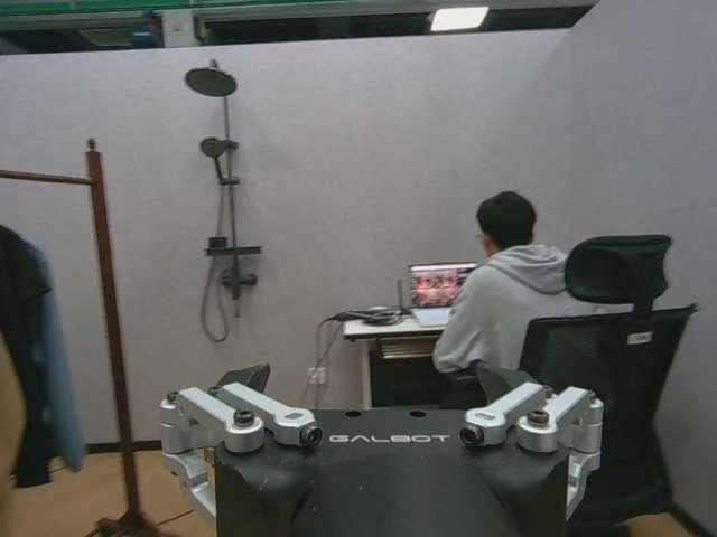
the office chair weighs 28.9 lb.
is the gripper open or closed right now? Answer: it's open
The garment at column 55, row 358 to the point at column 652, row 302, how far? Answer: Around 1.49 meters.
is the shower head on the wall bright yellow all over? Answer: no, it's dark grey or black
How far apart are the point at column 282, row 95 and the point at column 232, row 142 in real space, point to point? Answer: Around 0.37 meters.
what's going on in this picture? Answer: someone sits at a desk with a laptop, facing away from the camera, in a room with a shower set on the wall and a wooden clothes rack on the left, with a robot gripper in the foreground.
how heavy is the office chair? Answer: 28.9 lb
How far into the scene is the garment at column 55, row 358, counting from the camera? Answer: Around 1.16 meters.
Quick one: depth of the point at column 282, row 95? Answer: Around 2.30 meters.
